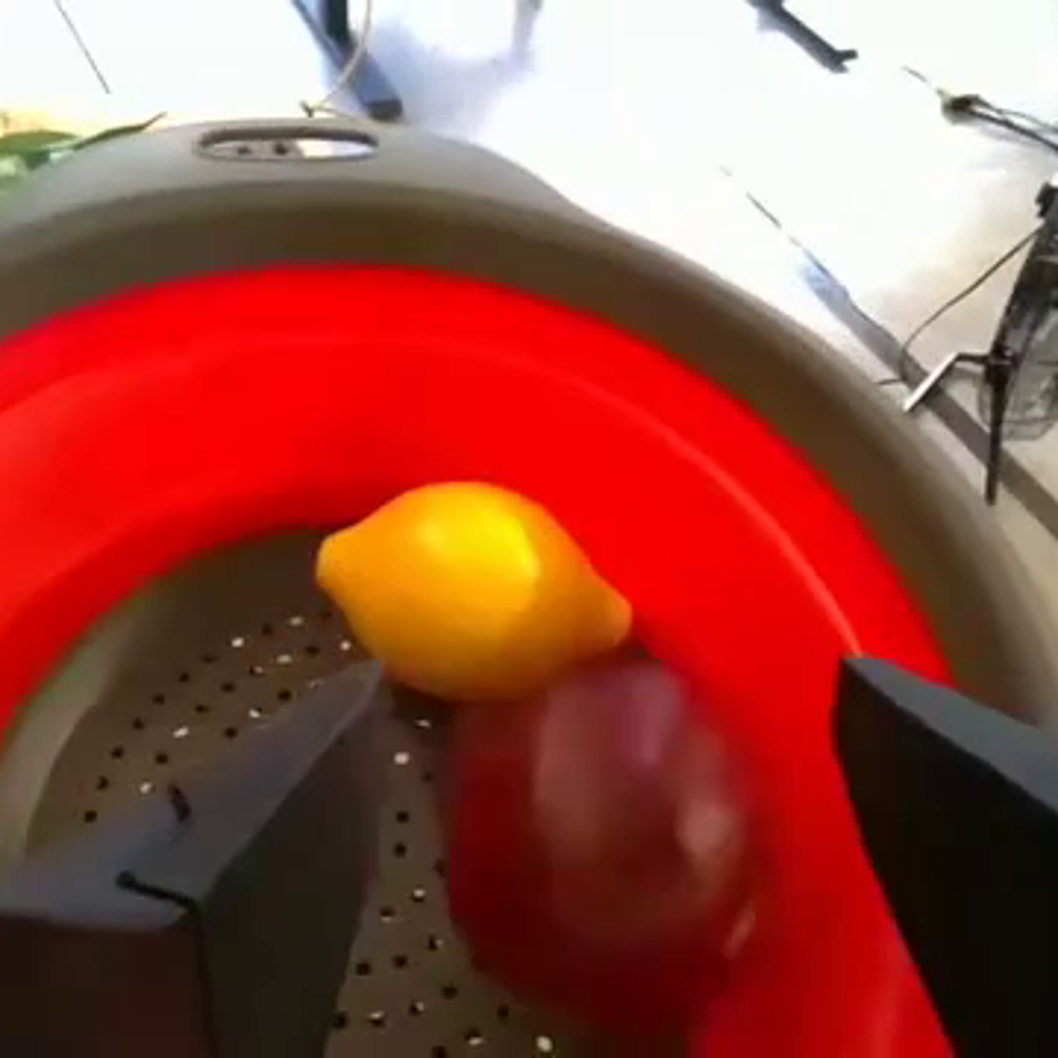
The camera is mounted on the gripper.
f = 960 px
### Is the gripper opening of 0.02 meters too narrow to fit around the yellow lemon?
Yes

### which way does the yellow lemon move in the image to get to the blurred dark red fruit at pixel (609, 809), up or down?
Down

